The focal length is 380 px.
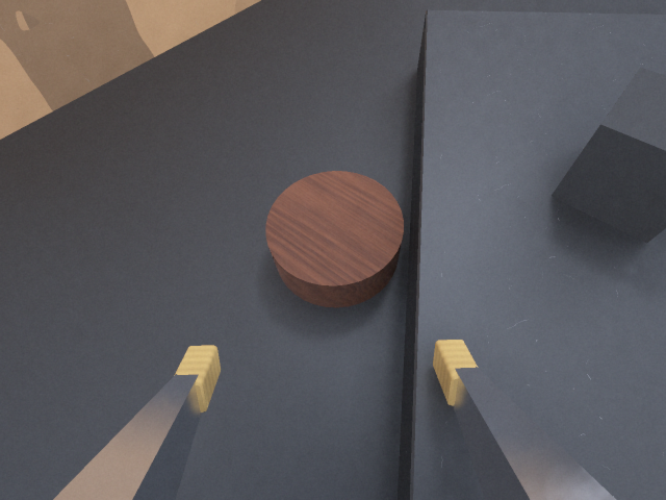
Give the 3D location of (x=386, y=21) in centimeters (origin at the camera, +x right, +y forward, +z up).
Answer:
(3.9, 27.9, 16.8)

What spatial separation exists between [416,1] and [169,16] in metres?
0.321

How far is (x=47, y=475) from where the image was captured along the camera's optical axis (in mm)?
140

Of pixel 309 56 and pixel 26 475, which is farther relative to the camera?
pixel 309 56

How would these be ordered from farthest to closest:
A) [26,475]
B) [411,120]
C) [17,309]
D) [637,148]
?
[411,120]
[17,309]
[26,475]
[637,148]

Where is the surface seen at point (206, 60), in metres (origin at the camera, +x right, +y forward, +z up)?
(-0.089, 0.266, 0.132)

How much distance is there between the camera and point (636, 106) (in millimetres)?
120

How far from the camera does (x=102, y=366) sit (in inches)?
6.29

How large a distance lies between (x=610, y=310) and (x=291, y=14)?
0.946 ft

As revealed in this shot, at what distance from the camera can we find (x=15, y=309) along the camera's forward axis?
17.5 cm

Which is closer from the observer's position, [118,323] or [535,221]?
[535,221]

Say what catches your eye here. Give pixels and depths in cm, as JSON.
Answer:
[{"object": "cylinder", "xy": [335, 238], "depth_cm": 15.9}]

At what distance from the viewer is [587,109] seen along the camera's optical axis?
16.9 centimetres

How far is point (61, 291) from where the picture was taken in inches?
7.05

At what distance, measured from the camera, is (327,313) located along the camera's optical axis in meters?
0.166

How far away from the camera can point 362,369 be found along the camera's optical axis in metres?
0.153

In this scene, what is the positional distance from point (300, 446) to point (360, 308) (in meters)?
0.059

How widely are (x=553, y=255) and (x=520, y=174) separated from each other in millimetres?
38
